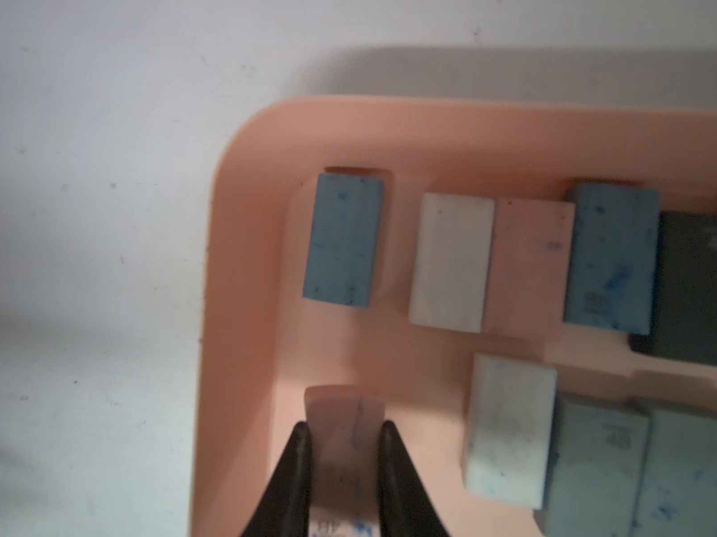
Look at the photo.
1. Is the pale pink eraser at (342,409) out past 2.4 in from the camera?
yes
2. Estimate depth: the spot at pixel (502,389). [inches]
approximately 4.2 in
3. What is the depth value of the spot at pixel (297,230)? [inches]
approximately 4.8 in
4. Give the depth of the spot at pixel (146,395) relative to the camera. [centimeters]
approximately 13.1 cm
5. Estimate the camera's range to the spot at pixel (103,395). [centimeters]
approximately 13.3 cm
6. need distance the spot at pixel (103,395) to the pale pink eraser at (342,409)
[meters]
approximately 0.121 m
